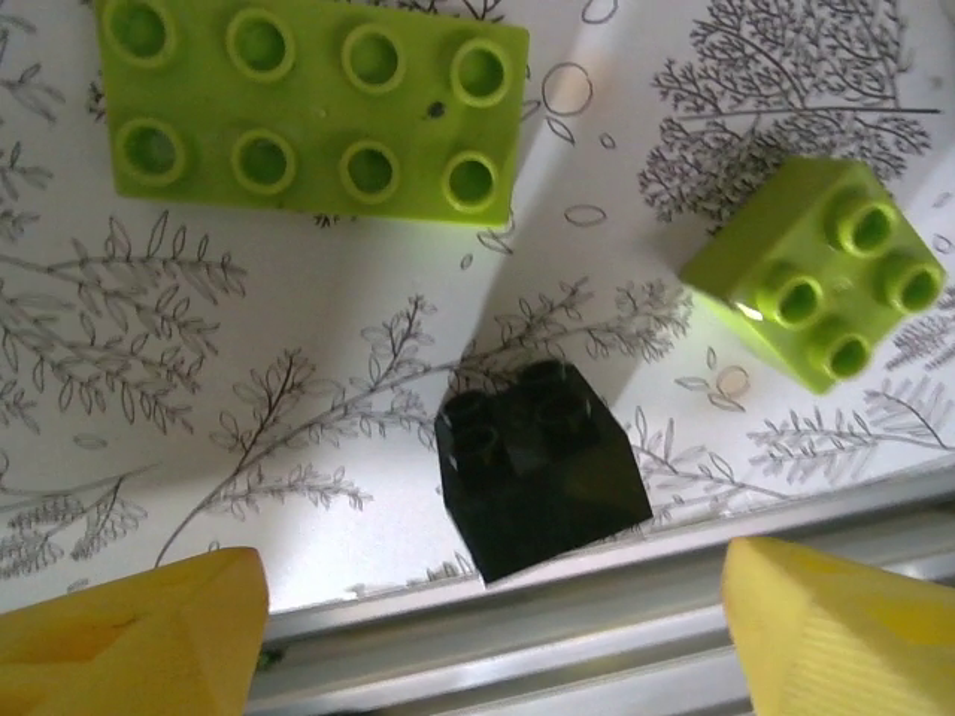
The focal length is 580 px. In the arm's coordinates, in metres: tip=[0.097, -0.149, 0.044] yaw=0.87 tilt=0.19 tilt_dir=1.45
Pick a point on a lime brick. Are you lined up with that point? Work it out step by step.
Lime brick: at (816, 269)
Going straight down, the gripper lands at: (490, 557)
Gap right in the image ≈ 0.061 m
Gap up in the image ≈ 0.044 m
Image right, in the arm's axes = (cos(yaw), sin(yaw)) = (cos(0.87), sin(0.87)) = (0.645, 0.764)
Image up, in the arm's axes = (-sin(yaw), cos(yaw)) = (-0.764, 0.645)
Move = gap right × image right + gap up × image up = 0.061 × (0.645, 0.764) + 0.044 × (-0.764, 0.645) = (0.006, 0.075) m
Goal = tip + move = (0.097, -0.149) + (0.006, 0.075) = (0.103, -0.074) m
Length of the move = √(0.006² + 0.075²) = 0.075 m
Lined up (within 0.02 m)? 0.075 ≥ 0.02, so no
